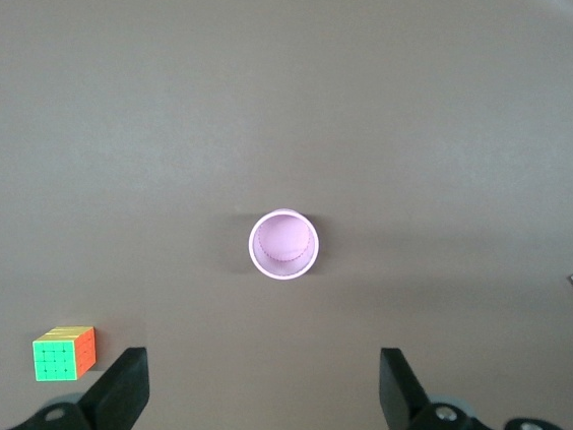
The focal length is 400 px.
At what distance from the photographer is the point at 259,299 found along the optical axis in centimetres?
61.2

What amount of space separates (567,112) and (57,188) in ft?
2.568

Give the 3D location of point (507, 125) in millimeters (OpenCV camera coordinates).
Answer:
(335, -135, 593)

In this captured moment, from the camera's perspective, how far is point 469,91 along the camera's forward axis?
1.933ft

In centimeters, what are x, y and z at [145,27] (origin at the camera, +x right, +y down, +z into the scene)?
(-20.6, -27.4, 58.3)

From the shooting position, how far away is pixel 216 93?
590mm

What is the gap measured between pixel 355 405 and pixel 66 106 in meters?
0.644

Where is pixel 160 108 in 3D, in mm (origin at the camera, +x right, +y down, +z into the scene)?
(-189, -159, 591)

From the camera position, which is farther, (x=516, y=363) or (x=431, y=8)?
(x=516, y=363)

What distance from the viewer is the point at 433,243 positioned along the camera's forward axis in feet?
1.987

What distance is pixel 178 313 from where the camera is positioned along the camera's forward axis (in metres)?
0.614

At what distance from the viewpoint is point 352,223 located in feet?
1.980

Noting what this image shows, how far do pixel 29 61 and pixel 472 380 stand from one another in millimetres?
841

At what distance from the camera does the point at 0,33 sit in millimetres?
584

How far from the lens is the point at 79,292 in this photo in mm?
612

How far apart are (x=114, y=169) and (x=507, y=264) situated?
24.58 inches

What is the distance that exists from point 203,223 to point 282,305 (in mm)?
177

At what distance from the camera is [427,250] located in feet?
1.989

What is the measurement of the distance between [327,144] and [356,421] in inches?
17.46
